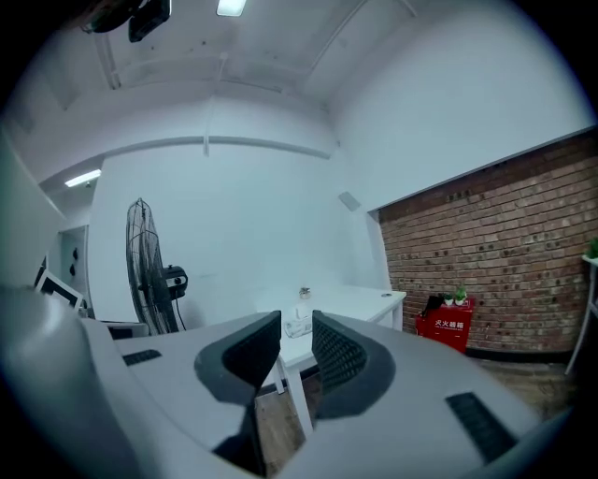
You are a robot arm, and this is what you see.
depth diff pixel column 340, row 258 - the pack at column 296, row 327: 28 inches
line length pixel column 353, row 233 to the pack at column 296, row 327: 43 inches
depth at pixel column 339, row 275: 47 inches
larger camera distance pixel column 270, row 124 or pixel column 405, row 190: pixel column 270, row 124
